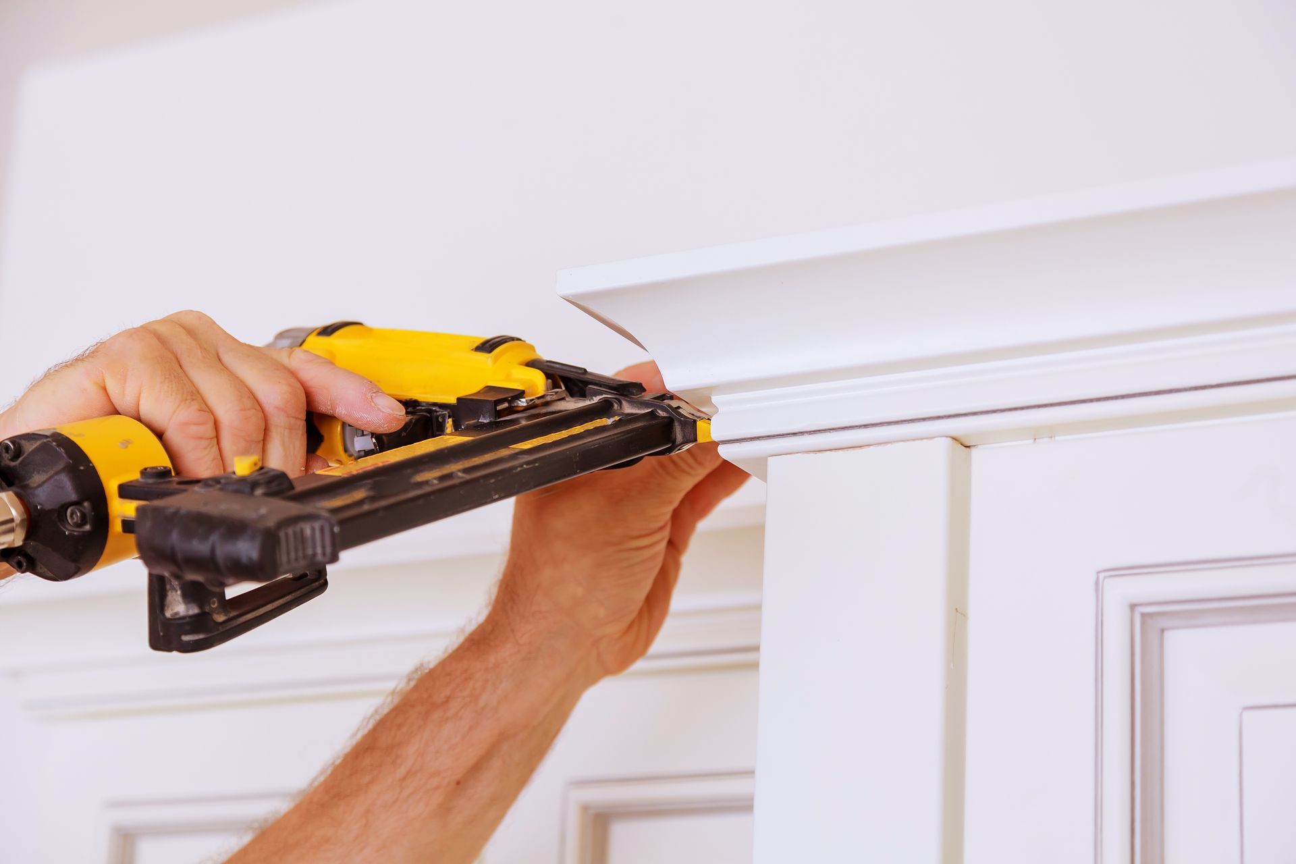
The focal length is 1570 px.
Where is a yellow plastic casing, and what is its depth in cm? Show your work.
Pixel: (421, 368)
Endpoints: (308, 350), (538, 358)
Apparent size = √((538 − 308)² + (358 − 350)²) = 230 px
Actual size ≈ 10.5 cm
Depth = focal length × actual size / apparent size = 1570 × 10.5 / 230 = 71.7 cm
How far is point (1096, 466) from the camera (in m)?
0.532
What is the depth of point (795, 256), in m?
0.540
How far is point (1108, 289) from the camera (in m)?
0.528
